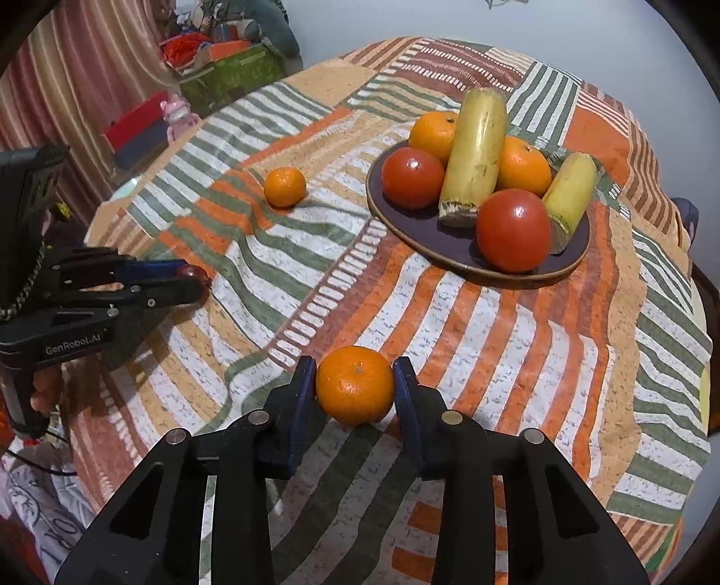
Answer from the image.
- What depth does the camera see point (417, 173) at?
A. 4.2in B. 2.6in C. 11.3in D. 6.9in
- D.
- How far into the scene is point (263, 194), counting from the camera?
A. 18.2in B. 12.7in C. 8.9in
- C.
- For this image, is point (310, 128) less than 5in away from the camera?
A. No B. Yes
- A.
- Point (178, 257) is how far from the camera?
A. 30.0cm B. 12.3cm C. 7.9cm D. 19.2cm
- D.
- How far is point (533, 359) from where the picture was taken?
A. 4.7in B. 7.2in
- A.
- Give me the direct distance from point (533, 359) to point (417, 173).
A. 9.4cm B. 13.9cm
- B.
